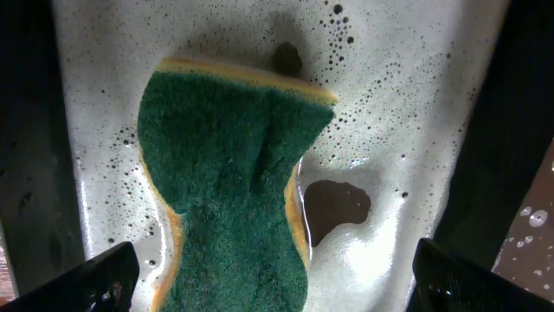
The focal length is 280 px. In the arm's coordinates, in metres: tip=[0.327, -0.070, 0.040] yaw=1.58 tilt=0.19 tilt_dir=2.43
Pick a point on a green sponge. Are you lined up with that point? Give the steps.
Green sponge: at (230, 173)
Spot straight below the gripper: (270, 230)
Gap right in the image: about -0.015 m
Gap up in the image: about 0.025 m
Image right, in the arm's axes = (cos(yaw), sin(yaw)) = (cos(1.58), sin(1.58)) = (-0.009, 1.000)
Image up, in the arm's axes = (-sin(yaw), cos(yaw)) = (-1.000, -0.009)
Move = gap right * image right + gap up * image up = -0.015 * (-0.009, 1.000) + 0.025 * (-1.000, -0.009) = (-0.025, -0.015) m
Target = tip + move = (0.327, -0.070) + (-0.025, -0.015) = (0.302, -0.085) m
Length of the move = sqrt((-0.025)^2 + (-0.015)^2) = 0.029 m
Lined up (within 0.02 m)? 0.029 >= 0.02, so no
